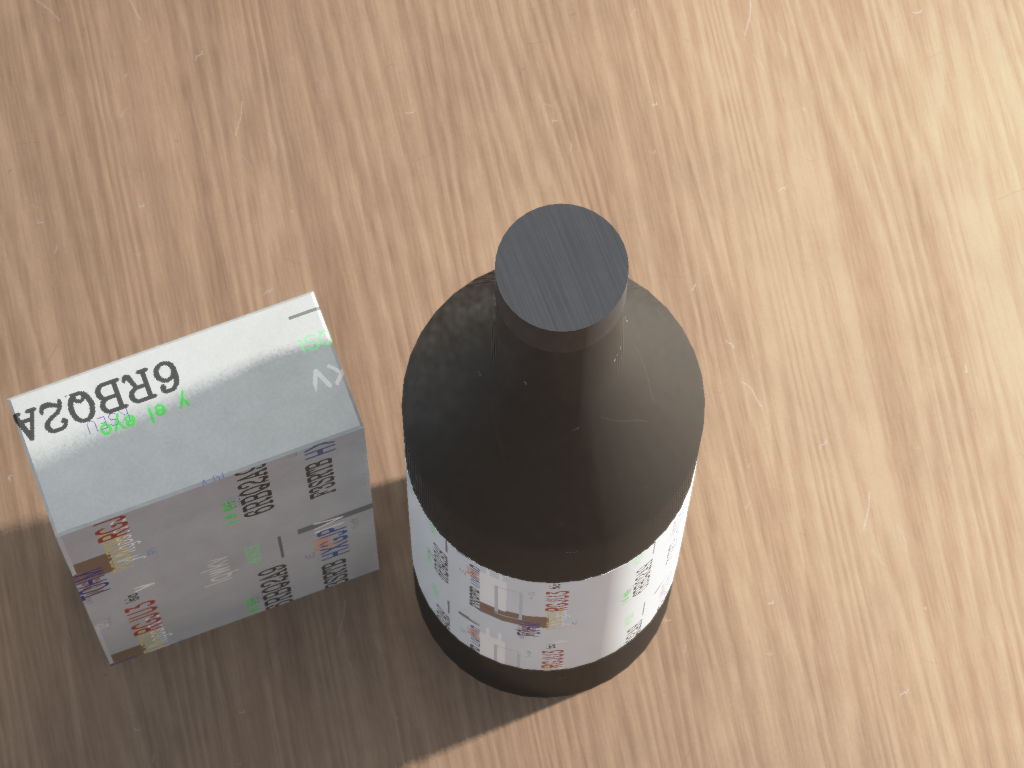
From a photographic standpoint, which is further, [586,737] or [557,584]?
[586,737]

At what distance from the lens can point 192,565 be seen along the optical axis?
3.728ft

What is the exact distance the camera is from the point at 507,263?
932mm

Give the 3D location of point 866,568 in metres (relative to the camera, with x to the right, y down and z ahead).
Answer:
(0.104, 0.054, 1.223)

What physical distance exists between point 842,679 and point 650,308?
0.22m

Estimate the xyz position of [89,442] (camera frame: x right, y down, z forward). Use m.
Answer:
(-0.108, 0.015, 1.064)

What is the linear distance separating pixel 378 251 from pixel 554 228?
317 mm

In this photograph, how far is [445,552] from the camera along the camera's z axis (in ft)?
3.56

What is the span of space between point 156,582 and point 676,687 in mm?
166

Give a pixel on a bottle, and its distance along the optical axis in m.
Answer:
(549, 460), 1.004 m

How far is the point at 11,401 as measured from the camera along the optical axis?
106.7 centimetres

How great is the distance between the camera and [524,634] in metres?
1.13

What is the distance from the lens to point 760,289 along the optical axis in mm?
1246

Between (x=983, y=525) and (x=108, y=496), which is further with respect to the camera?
(x=983, y=525)

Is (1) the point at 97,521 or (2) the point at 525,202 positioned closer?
(1) the point at 97,521

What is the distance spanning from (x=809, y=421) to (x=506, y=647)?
137 mm

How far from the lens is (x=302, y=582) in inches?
47.31

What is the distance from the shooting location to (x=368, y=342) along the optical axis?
124.0cm
